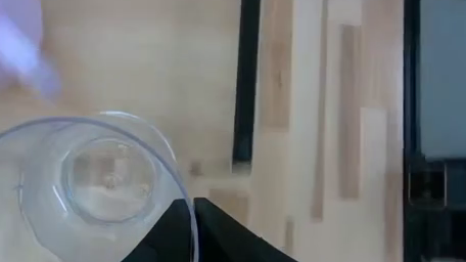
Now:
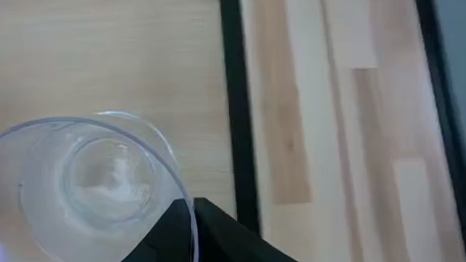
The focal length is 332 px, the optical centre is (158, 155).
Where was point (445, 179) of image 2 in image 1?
[398, 130]
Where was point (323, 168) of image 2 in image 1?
[301, 104]
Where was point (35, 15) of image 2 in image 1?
out of view
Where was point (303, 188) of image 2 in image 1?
[281, 119]
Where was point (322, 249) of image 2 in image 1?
[289, 171]
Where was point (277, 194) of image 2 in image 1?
[259, 120]
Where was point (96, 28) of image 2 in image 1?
out of view
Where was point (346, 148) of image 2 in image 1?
[324, 91]
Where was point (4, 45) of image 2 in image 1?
out of view
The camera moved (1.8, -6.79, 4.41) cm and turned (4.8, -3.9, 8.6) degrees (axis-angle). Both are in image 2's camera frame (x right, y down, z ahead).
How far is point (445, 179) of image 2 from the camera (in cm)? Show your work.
Match in image 1: (398, 130)
Lens distortion: small
With the camera's turn undone = (398, 130) rotated by (-4.8, 3.9, -8.6) degrees = (427, 118)
Parallax in y = 118 − 179 = -61 px
Pixels from centre = 118 − 155 = -37 px
Depth = (focal length × move down − pixels from centre × move ahead) ÷ parallax = (332 × (-6.79) − (-37) × 4.41) ÷ (-61) = (-2254.28 − (-163.17)) ÷ (-61) = -2091.11 ÷ (-61) = 34.3 cm
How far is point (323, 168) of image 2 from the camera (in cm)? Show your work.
Match in image 1: (301, 104)
Lens distortion: small
With the camera's turn undone = (301, 104) rotated by (-4.8, 3.9, -8.6) degrees = (319, 108)
Parallax in y = 108 − 168 = -60 px
Pixels from centre = 108 − 155 = -47 px
Depth = (focal length × move down − pixels from centre × move ahead) ÷ parallax = (332 × (-6.79) − (-47) × 4.41) ÷ (-60) = (-2254.28 − (-207.27)) ÷ (-60) = -2047.01 ÷ (-60) = 34.1 cm
